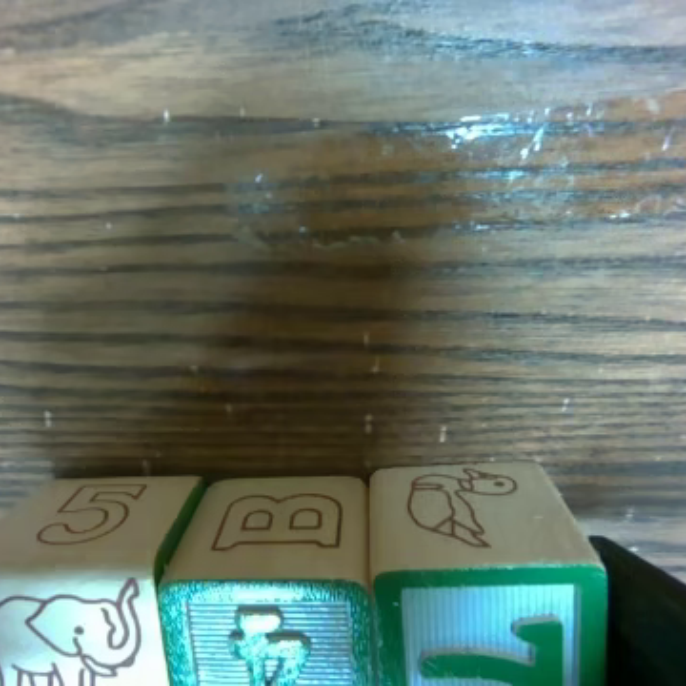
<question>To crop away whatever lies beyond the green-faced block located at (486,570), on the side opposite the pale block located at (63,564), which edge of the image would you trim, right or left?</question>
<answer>right</answer>
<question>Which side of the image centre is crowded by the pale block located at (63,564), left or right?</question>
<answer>left</answer>
